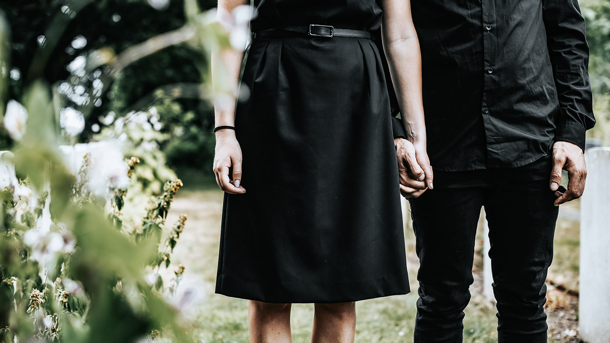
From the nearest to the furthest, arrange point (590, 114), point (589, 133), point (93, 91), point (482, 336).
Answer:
point (93, 91) < point (590, 114) < point (482, 336) < point (589, 133)

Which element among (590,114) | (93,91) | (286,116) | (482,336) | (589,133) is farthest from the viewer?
(589,133)

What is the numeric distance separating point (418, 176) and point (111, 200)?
1.13 m

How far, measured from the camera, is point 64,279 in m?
0.85

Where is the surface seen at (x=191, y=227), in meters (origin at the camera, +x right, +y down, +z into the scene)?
(-1.55, 0.76, 6.79)

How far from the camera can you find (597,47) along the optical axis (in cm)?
1053

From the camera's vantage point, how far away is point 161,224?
78.8 inches

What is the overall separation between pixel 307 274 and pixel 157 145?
11.6 ft

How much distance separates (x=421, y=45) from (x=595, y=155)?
1.48 meters

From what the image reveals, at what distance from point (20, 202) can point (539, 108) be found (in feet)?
5.76

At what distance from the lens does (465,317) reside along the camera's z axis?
10.4ft

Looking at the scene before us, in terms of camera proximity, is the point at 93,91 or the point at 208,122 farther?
the point at 208,122

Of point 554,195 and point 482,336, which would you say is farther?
point 482,336

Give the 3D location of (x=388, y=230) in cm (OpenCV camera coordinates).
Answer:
(25, 18, 151)

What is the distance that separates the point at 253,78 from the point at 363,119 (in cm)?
36

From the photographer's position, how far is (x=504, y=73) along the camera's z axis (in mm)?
1666

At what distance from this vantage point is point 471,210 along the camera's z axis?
1.75m

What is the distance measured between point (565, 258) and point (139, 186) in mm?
3926

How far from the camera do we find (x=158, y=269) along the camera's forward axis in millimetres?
1906

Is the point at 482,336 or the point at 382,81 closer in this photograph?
the point at 382,81

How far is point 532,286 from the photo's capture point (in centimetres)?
175

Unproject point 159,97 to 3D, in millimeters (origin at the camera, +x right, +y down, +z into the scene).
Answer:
(-162, -82, 553)

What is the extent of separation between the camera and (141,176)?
3730 millimetres
